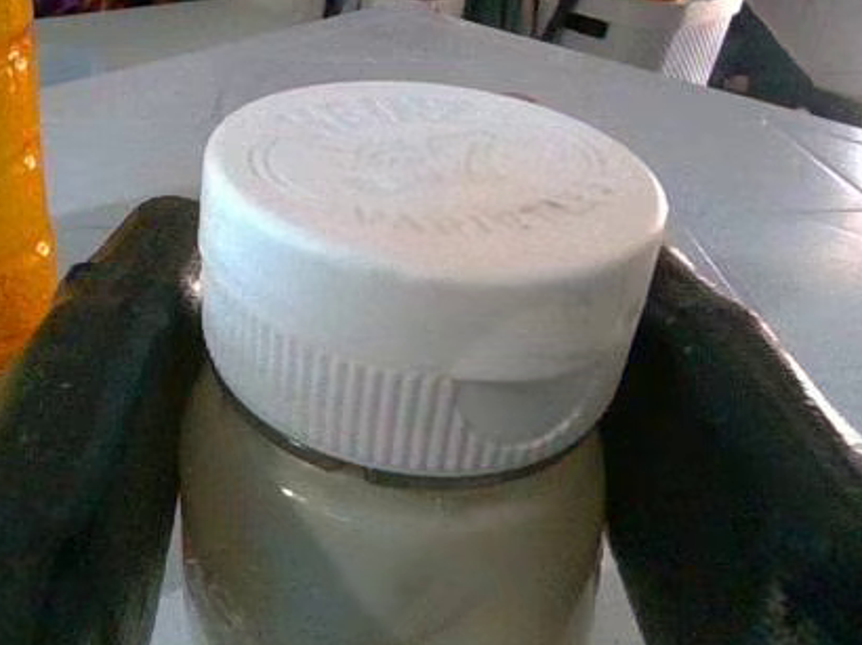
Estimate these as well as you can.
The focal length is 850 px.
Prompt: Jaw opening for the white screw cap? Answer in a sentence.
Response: From the image, the width of the white screw cap is estimated at 3.4 cm.

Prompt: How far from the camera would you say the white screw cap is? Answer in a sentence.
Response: From the viewpoint of this photo, the white screw cap is 5.7 cm away.

